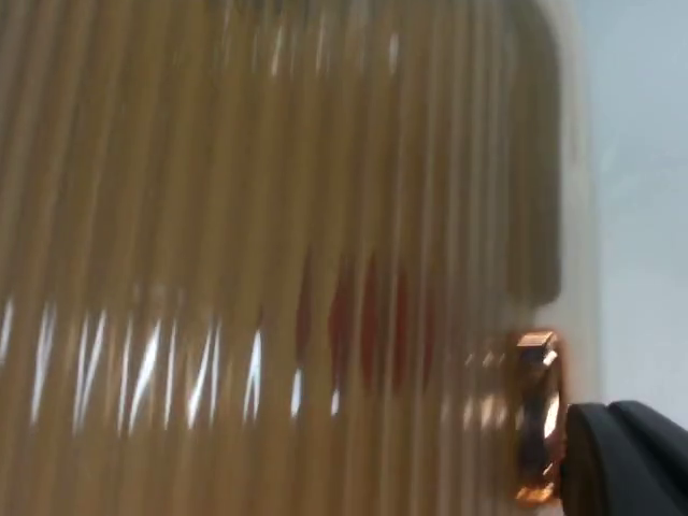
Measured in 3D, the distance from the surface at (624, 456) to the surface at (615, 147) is 249 mm.
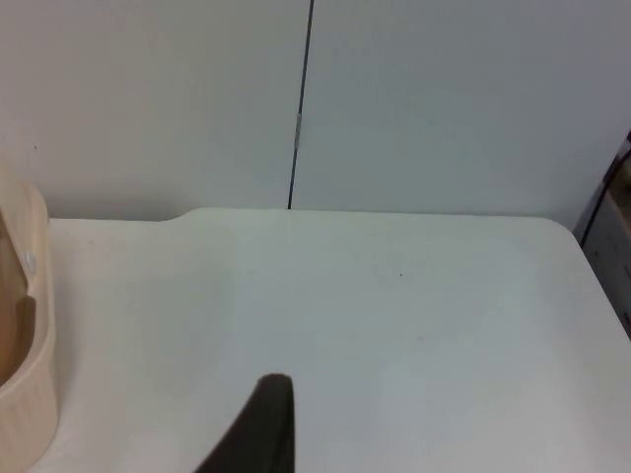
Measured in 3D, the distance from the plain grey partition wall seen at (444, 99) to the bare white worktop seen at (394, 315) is 248 mm.
